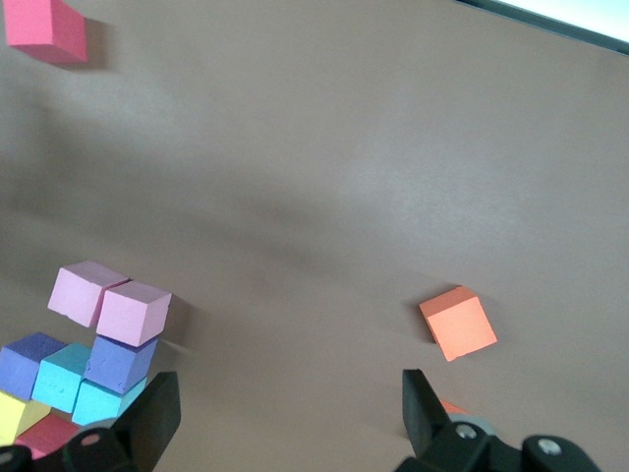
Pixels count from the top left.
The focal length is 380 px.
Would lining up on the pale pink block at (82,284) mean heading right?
nope
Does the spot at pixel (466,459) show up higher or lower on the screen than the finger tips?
lower
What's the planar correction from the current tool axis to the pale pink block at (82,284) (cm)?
left: 28.5 and down: 3.7
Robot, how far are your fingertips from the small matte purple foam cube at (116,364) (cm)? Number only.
42.6
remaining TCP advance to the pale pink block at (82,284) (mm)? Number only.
318
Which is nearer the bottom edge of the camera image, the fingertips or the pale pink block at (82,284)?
the fingertips
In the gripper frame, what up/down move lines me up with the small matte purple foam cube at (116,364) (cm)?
down: 14.3
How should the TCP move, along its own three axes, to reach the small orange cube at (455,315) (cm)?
right: 17.4, down: 6.2 and forward: 26.8
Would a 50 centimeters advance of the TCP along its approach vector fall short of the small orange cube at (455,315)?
nope
